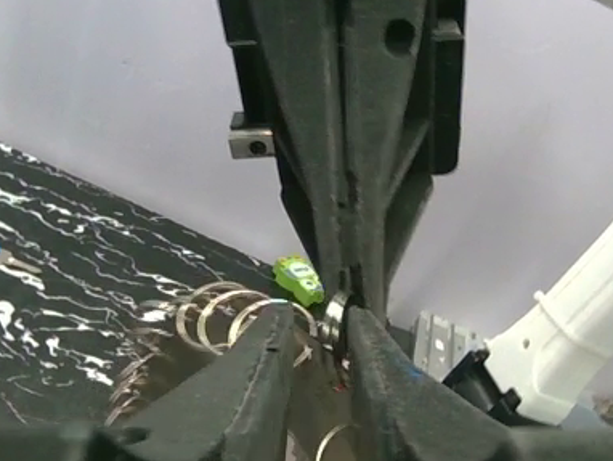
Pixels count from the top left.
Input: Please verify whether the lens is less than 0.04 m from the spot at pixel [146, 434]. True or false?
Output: false
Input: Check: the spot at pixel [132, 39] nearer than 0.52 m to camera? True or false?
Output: false
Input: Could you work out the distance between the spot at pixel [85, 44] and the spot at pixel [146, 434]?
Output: ~0.757 m
